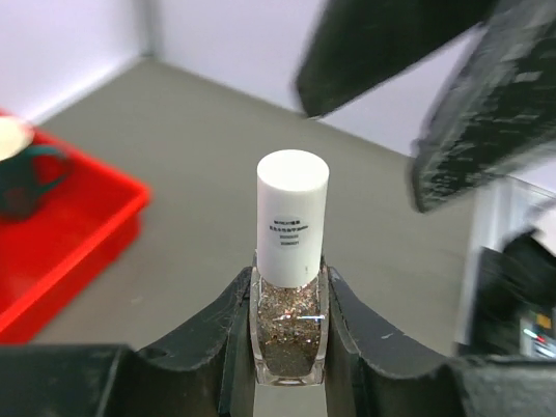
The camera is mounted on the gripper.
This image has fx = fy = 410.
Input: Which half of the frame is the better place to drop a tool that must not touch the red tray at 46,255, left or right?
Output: right
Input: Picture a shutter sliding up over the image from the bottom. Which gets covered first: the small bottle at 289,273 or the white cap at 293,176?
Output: the small bottle
